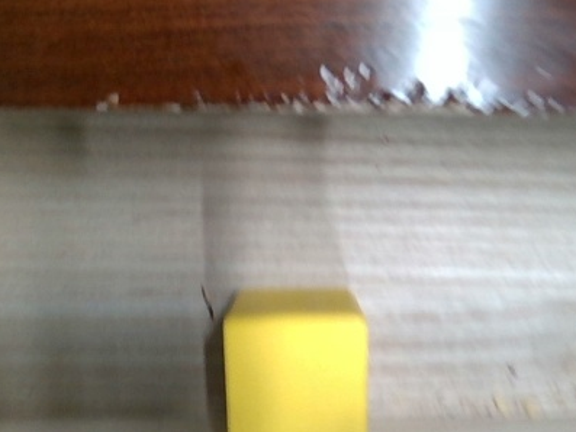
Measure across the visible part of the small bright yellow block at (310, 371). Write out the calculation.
Real size ≈ 4.9 cm
Endpoints: (225, 371), (366, 371)
Size in pixels = 366 - 225 = 141 px
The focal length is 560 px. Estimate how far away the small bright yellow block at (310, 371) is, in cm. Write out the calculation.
Depth = focal length × real size / size in pixels = 560 × 4.9 / 141 = 19.5 cm
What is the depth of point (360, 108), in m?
0.14
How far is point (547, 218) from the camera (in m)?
0.24
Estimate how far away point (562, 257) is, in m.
0.24
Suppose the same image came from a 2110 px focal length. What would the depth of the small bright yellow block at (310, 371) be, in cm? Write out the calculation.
Depth = focal length × real size / size in pixels = 2110 × 4.9 / 141 = 73.3 cm
